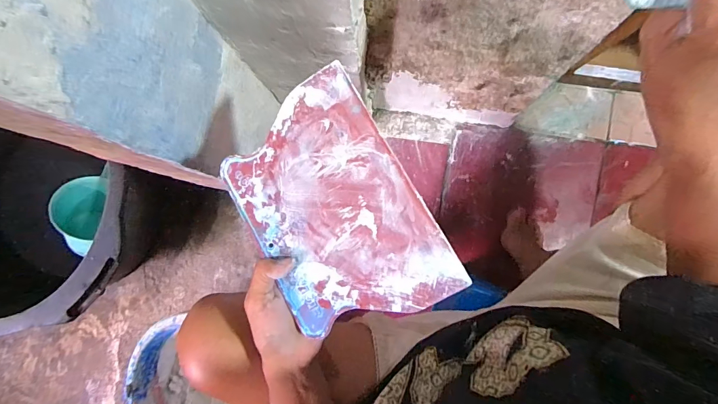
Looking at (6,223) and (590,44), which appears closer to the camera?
(590,44)

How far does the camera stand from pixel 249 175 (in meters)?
0.340

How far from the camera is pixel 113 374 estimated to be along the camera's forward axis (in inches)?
33.18

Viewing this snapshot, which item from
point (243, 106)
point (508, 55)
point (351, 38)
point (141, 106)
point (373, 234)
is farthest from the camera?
point (243, 106)

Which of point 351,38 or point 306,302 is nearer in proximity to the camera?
point 306,302

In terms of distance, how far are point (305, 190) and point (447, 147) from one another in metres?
0.560

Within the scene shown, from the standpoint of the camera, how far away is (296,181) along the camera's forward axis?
1.078 ft

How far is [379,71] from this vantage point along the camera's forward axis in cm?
64.9

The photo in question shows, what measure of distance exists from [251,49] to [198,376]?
1.371 ft

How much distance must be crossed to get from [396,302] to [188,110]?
1.048 ft

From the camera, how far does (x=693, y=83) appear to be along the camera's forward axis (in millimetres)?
285

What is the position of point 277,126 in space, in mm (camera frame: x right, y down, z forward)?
(-72, -67, 335)

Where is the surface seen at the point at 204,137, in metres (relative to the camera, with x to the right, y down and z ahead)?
(-0.202, -0.083, 0.489)

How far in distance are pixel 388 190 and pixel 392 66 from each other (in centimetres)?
37.8

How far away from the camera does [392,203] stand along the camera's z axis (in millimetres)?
312

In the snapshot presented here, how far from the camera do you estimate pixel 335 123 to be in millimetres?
324

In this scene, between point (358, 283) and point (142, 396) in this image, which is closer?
point (358, 283)

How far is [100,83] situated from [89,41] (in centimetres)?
3.3

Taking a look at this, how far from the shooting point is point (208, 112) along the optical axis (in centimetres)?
48.2

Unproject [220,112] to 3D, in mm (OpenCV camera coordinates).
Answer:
(-194, -124, 522)

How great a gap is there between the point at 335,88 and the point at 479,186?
553 millimetres

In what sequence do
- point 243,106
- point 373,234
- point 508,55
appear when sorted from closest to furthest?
point 373,234, point 508,55, point 243,106

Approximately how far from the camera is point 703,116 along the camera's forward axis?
0.308m
